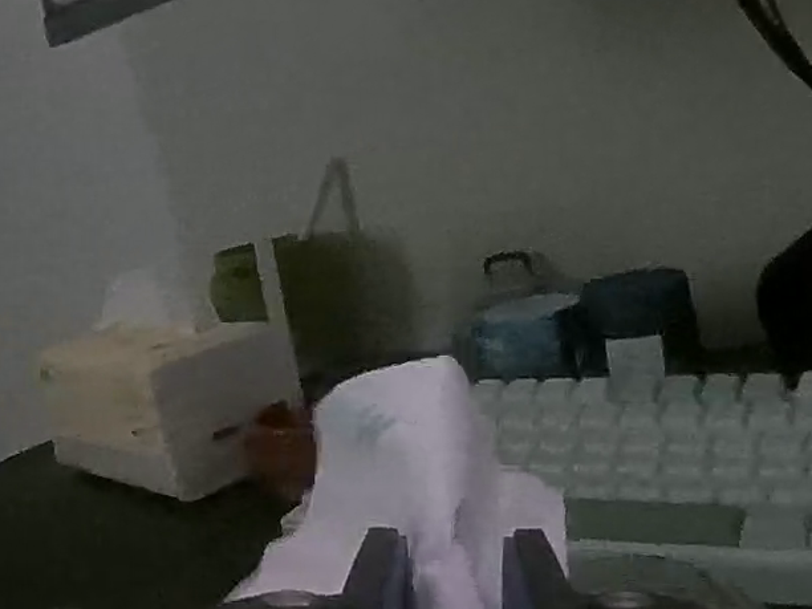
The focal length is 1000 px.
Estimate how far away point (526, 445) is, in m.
0.410
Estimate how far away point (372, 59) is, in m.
0.691
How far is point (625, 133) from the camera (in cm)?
60.1
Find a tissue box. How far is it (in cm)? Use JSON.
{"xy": [146, 406], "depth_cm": 48.9}
